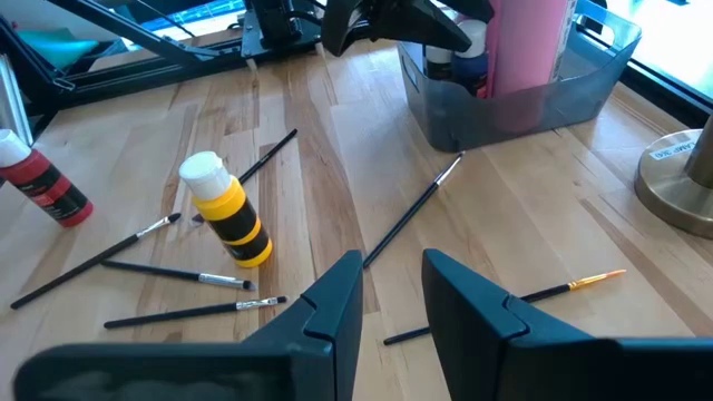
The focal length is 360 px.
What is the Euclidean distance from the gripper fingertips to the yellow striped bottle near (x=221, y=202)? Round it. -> 17 centimetres
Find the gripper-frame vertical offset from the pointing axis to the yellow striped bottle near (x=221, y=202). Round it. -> 3 centimetres down
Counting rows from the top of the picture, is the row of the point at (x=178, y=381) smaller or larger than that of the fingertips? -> larger
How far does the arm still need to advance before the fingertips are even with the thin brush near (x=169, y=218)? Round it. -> 22 centimetres
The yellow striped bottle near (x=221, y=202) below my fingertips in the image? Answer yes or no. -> no
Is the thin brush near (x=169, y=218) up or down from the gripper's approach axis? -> down
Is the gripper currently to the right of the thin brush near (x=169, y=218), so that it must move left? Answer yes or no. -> yes
